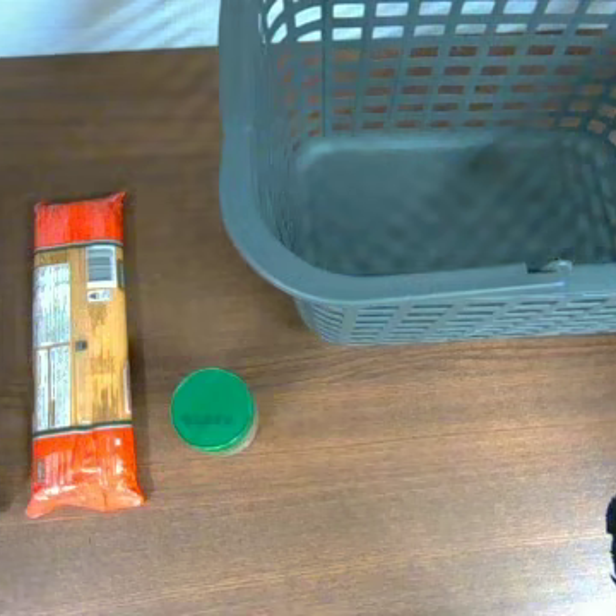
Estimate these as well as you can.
Question: Of the orange pasta packet at x=82, y=433 and the green-lidded jar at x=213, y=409, how many sit further right in the photo than the green-lidded jar: none or one? Format: JSON
Answer: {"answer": "none"}

Question: To centre the green-lidded jar in the photo, should the camera be panned left or right? Format: JSON
Answer: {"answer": "left"}

Question: From the point of view of a person staring straight into this camera, is the orange pasta packet at x=82, y=433 toward their right or left? Format: JSON
Answer: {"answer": "right"}

